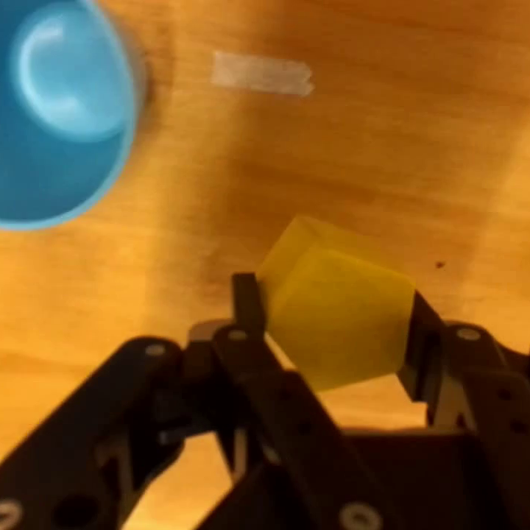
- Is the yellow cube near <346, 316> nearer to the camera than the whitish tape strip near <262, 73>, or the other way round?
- The yellow cube.
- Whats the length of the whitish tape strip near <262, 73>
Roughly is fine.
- About 4 centimeters.
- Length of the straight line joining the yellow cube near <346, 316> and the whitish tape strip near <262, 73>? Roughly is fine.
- About 13 centimeters.
